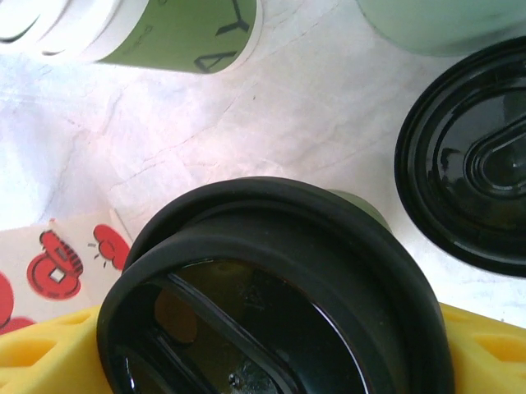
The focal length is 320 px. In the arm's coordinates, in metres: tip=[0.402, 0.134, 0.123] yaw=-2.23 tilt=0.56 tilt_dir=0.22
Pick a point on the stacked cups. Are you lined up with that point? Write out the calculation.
Stacked cups: pixel (189, 33)
Spot straight below the gripper: (264, 319)
Error right in the image ≈ -0.057 m
Error up in the image ≈ 0.104 m
Image right, in the arm's axes = (cos(yaw), sin(yaw)) = (cos(-2.23), sin(-2.23)) = (-0.612, -0.790)
Image up, in the arm's axes = (-sin(yaw), cos(yaw)) = (0.790, -0.612)
Move = error right · image right + error up · image up = -0.057 · (-0.612, -0.790) + 0.104 · (0.790, -0.612) = (0.117, -0.019) m
Goal = tip + move = (0.402, 0.134) + (0.117, -0.019) = (0.519, 0.115) m
Length of the move = √(0.117² + (-0.019)²) = 0.119 m
Lined up (within 0.02 m)? 0.119 ≥ 0.02, so no
